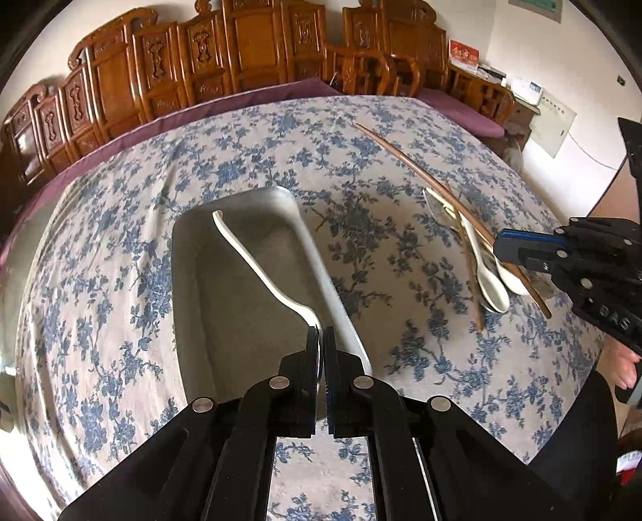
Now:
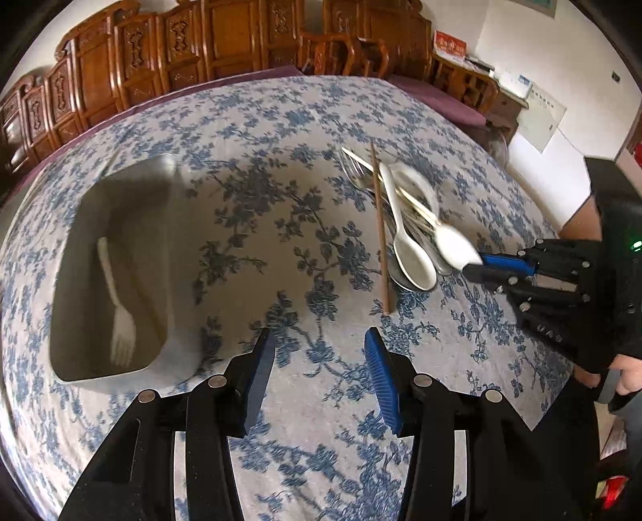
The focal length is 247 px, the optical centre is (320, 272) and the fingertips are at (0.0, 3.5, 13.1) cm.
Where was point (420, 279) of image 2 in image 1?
[498, 304]
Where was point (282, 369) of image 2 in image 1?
[420, 382]
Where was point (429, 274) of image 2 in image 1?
[504, 299]
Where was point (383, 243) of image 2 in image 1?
[472, 275]
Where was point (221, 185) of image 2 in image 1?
[323, 218]
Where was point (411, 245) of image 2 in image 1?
[488, 276]
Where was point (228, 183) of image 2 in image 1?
[330, 217]
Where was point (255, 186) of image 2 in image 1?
[358, 222]
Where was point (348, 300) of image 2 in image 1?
[454, 323]
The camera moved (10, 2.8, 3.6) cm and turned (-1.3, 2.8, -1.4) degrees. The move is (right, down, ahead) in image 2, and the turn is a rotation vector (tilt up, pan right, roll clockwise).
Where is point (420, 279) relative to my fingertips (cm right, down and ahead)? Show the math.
In image 1: (498, 304)
Lens distortion: too large to triangulate
Estimated depth ≈ 18.6 cm
Right of the camera ≈ 8.0 cm
Down from the camera ≈ 0.5 cm
From the fingertips = (right, down, depth) - fingertips = (8.0, 0.5, 18.6) - (0.0, 3.5, 13.1) = (8.0, -3.0, 5.5) cm
Between the fingers? no
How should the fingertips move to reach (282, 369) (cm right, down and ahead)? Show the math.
In image 1: (420, 382)
Lens distortion: too large to triangulate
Estimated depth ≈ 15.7 cm
Right of the camera ≈ -2.6 cm
Down from the camera ≈ 6.5 cm
From the fingertips = (right, down, depth) - fingertips = (-2.6, 6.5, 15.7) - (0.0, 3.5, 13.1) = (-2.6, 3.0, 2.6) cm
Between the fingers? no
